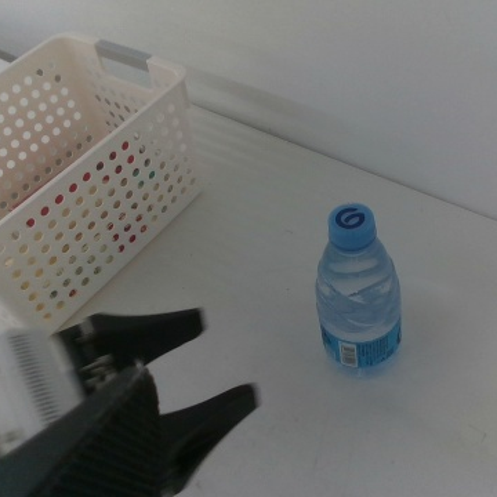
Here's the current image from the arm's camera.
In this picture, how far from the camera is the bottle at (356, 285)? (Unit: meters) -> 0.43
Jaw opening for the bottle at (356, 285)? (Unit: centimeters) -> 6
